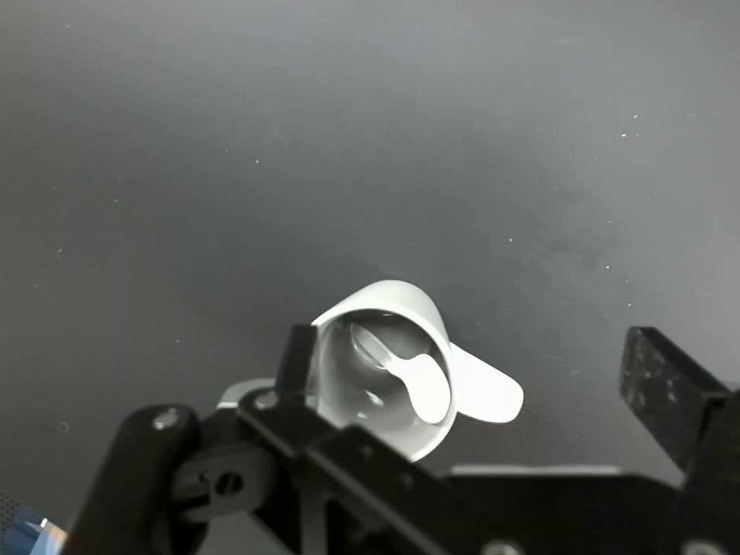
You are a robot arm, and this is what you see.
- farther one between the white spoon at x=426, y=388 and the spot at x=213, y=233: The spot at x=213, y=233
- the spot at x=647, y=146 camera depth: 0.364 m
